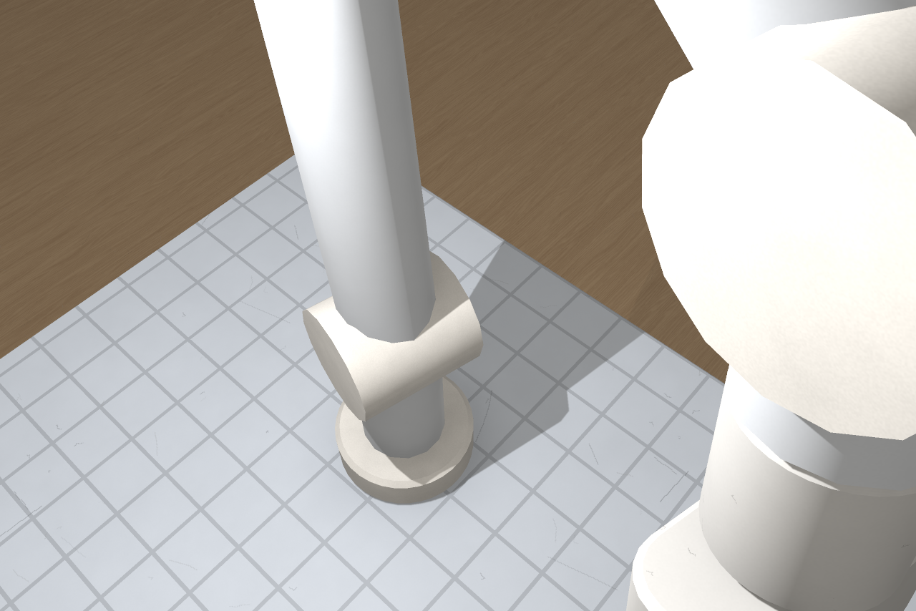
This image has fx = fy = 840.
- pixel <470, 440> distance from lens (cm): 63.7
- depth margin pixel <365, 489> over pixel <798, 427> (cm): 43.9
- pixel <376, 486> depth estimate (cm): 62.1
